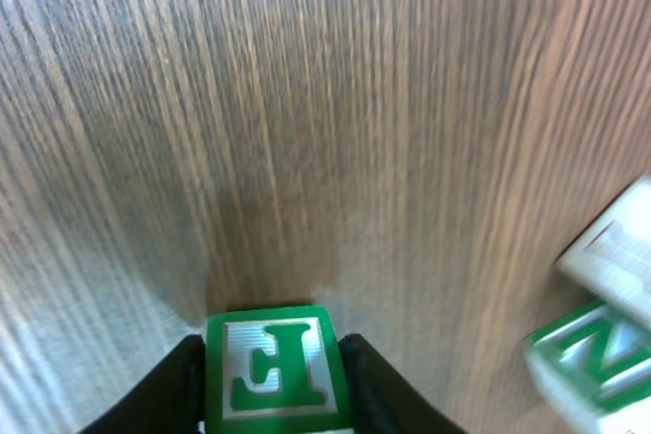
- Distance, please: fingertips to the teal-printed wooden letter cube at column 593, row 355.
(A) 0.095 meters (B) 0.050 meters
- (A)
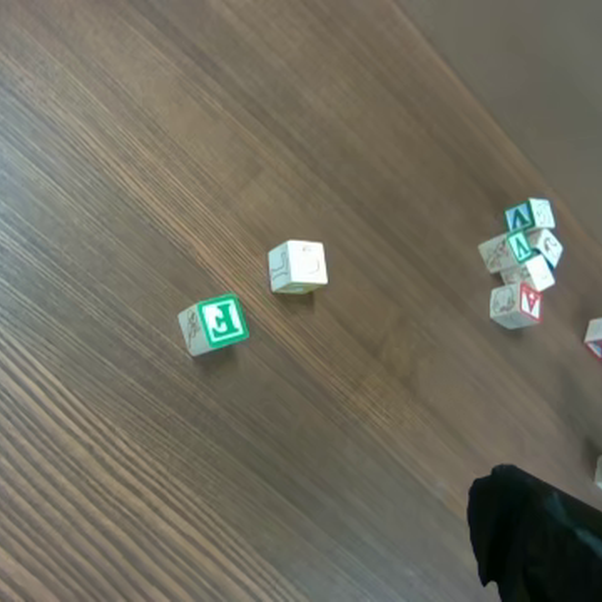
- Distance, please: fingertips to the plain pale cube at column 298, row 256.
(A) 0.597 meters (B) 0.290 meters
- (B)
